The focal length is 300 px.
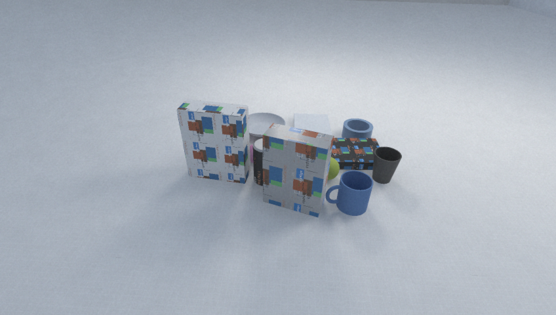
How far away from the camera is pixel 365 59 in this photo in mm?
1805

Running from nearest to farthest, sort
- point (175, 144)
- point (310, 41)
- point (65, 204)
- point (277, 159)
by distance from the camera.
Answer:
point (277, 159) < point (65, 204) < point (175, 144) < point (310, 41)

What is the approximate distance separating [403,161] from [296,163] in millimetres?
446

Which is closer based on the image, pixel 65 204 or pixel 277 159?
pixel 277 159

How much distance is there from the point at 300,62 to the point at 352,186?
1111mm

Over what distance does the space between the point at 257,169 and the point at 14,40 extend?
2162 millimetres

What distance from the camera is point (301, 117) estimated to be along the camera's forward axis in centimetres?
113.9

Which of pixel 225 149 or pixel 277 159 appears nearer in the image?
pixel 277 159

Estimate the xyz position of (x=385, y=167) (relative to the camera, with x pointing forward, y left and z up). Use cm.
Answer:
(82.6, -29.3, -2.8)

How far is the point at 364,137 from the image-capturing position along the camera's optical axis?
1019 millimetres

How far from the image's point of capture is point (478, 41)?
220.4cm

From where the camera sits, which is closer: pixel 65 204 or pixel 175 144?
pixel 65 204

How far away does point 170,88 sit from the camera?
1.391 meters

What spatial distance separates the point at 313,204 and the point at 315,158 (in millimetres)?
135

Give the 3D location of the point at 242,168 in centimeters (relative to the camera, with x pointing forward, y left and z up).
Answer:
(82.4, 9.5, -3.1)

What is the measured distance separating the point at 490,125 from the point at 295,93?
0.783m

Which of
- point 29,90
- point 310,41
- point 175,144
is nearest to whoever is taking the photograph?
point 175,144

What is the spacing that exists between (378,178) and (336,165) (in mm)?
129

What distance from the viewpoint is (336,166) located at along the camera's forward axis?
844mm

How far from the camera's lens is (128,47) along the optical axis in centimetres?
189.4

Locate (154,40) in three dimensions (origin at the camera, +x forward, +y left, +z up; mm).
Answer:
(2042, 829, 785)

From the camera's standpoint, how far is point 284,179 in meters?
0.728

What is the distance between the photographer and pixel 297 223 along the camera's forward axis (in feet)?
2.423
